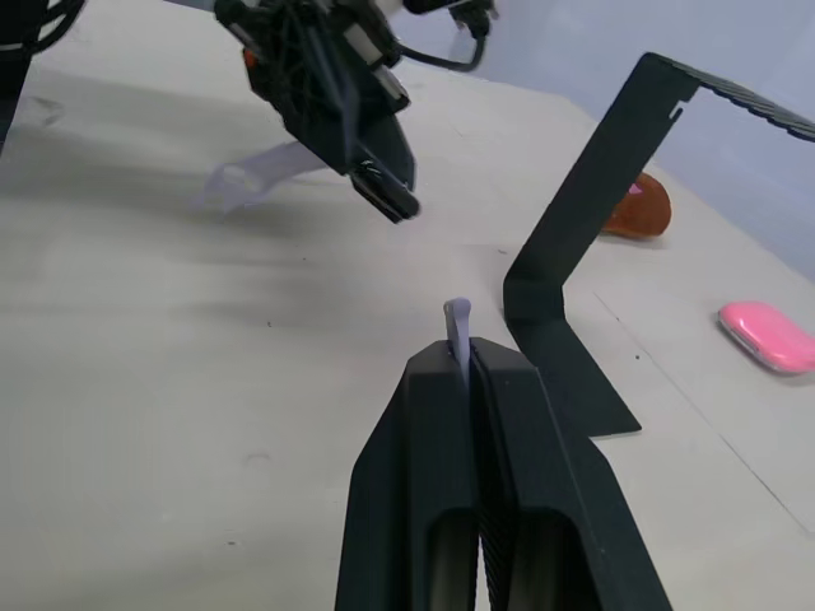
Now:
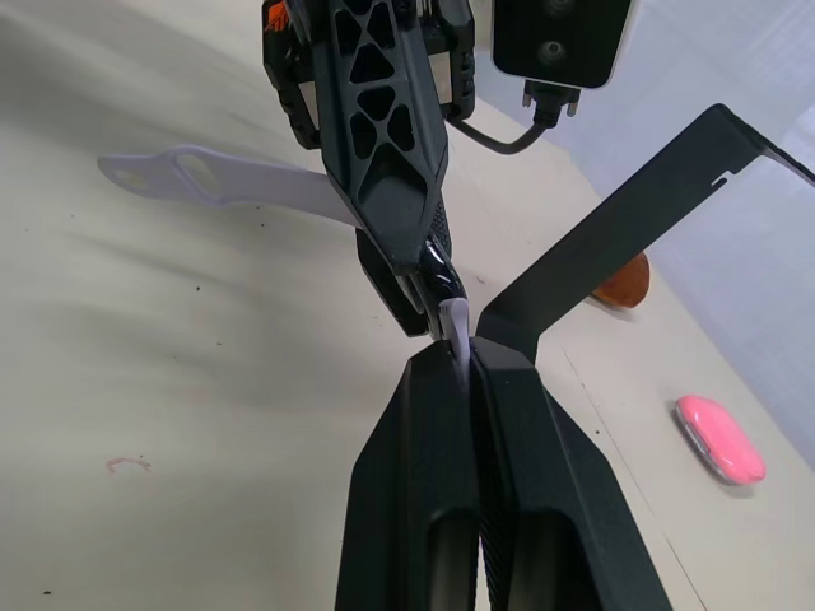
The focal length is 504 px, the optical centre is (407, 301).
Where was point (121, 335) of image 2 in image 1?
[218, 375]
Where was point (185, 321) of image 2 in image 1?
[261, 353]
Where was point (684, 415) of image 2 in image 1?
[728, 323]
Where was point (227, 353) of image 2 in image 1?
[298, 369]
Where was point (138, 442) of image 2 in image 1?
[252, 448]
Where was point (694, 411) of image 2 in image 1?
[738, 318]
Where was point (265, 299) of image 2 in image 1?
[317, 319]
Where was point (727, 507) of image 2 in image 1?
[787, 397]
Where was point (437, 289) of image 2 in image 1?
moved
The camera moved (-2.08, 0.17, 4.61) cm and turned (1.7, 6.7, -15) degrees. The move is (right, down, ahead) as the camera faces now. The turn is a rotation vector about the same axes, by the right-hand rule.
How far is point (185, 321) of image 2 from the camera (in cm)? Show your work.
In image 1: (261, 353)
Lens distortion: small
Without the rotation = (261, 353) rotated by (-1.7, -6.7, 15) degrees = (184, 321)
Parallax in x = 184 - 185 = -1 px, too small to triangulate
Estimated depth ≈ 20.6 cm
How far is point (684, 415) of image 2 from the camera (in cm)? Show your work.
In image 1: (728, 323)
Lens distortion: small
Without the rotation = (728, 323) rotated by (-1.7, -6.7, 15) degrees = (635, 406)
Parallax in x = 635 - 684 = -49 px
Pixels from centre = 635 - 407 = 228 px
Depth = (focal length · move right - pixels from centre · move ahead) / parallax = (504 · (-2.08) - 228 · 4.61) / (-49) = (-1048.32 - 1051.08) / (-49) = -2099.4 / (-49) = 42.8 cm
